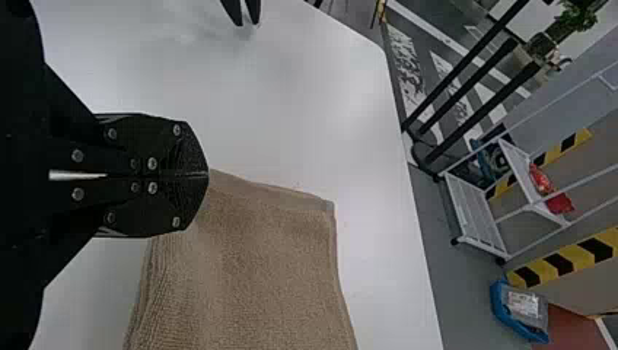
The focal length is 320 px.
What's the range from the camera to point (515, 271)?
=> Roughly 191.4 cm from the viewpoint.
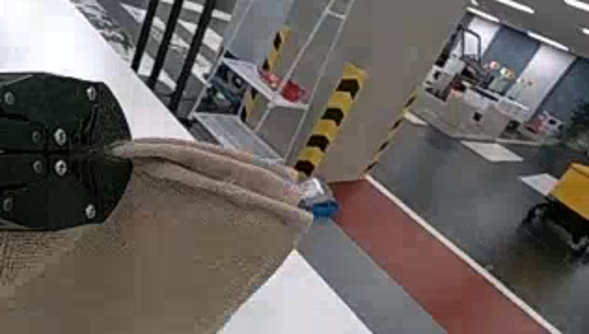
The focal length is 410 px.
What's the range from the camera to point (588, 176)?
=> Roughly 393.8 cm from the viewpoint.
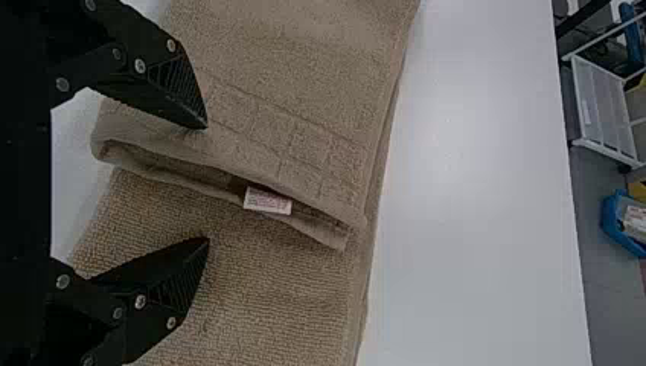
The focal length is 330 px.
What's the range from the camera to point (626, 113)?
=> Roughly 177.0 cm from the viewpoint.
